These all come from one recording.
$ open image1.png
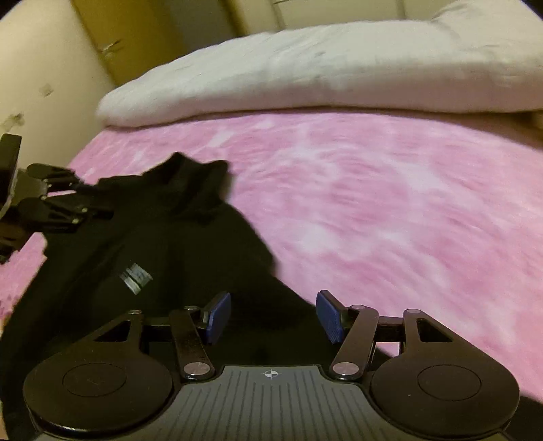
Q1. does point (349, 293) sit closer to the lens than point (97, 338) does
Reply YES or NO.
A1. NO

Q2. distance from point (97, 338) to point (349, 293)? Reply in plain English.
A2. The distance is about 195 mm.

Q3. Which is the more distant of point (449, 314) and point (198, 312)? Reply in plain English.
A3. Point (449, 314) is the farther one.

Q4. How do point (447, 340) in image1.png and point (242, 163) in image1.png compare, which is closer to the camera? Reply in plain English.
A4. Point (447, 340) in image1.png, by the look of it.

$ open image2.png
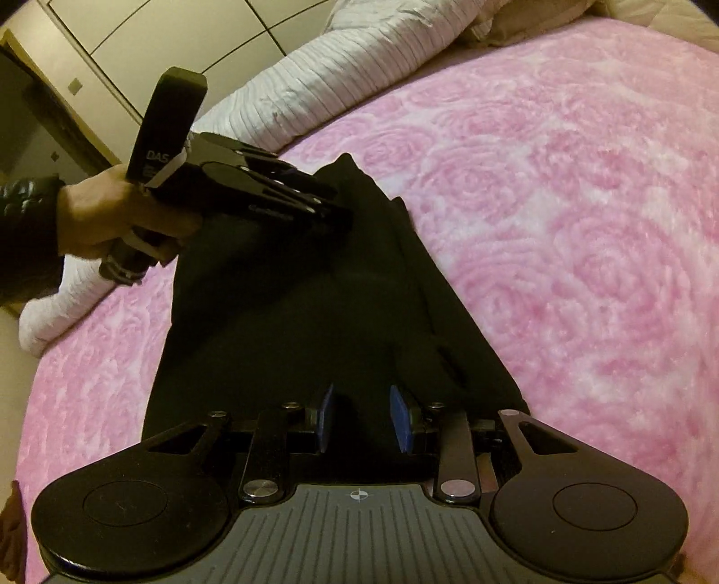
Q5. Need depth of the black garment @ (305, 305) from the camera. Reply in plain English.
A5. I'd say 214 mm.

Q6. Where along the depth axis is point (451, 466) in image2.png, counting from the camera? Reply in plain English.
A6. Point (451, 466) in image2.png sits about 64 mm away.

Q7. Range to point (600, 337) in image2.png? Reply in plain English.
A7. That's 146 mm.

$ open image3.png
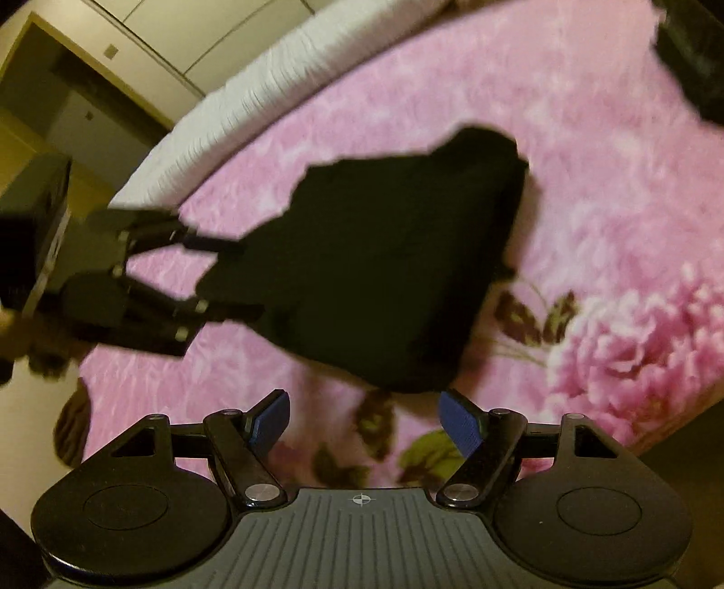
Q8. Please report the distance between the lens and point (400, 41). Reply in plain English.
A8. I'd estimate 586 mm.

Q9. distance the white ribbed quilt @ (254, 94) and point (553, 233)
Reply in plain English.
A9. About 747 mm apart.

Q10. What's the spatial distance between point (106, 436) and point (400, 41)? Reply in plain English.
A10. approx 1178 mm

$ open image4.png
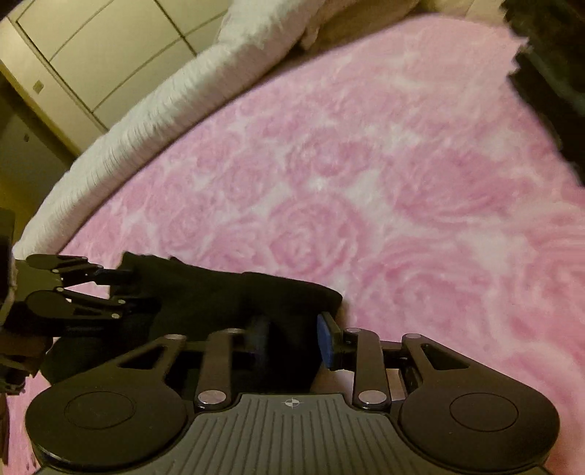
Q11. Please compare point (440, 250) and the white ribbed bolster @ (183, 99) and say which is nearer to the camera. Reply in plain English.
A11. Point (440, 250) is closest.

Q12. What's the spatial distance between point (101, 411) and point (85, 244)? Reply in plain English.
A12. My estimate is 665 mm.

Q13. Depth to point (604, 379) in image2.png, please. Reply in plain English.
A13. I'd say 134 mm.

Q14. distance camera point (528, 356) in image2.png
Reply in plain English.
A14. It's about 164 mm away.

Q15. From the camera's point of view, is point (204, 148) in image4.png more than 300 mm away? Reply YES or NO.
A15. YES

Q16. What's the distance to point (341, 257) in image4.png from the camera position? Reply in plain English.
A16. Roughly 217 mm.

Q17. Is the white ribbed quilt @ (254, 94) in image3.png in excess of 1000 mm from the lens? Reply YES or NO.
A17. NO

